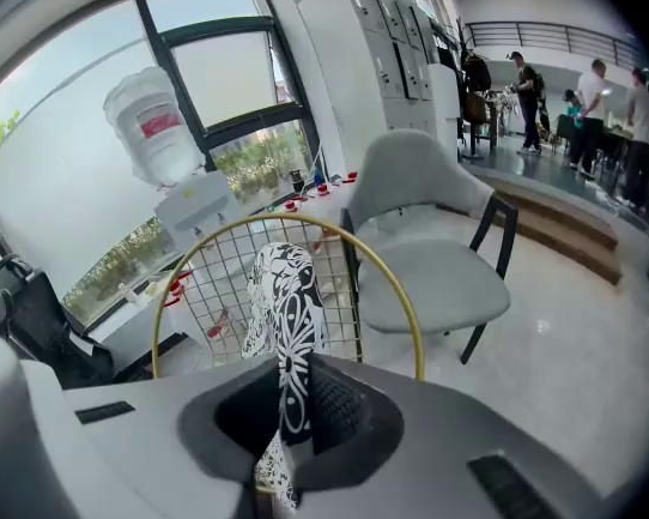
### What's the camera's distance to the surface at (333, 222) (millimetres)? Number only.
1197

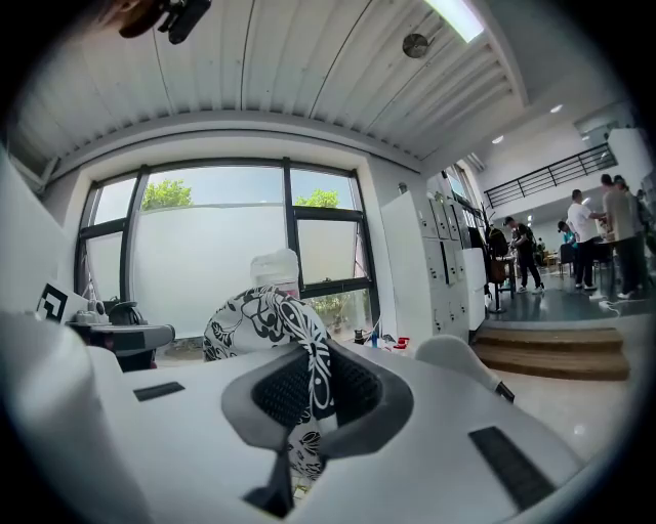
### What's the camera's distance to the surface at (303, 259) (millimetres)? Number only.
1582

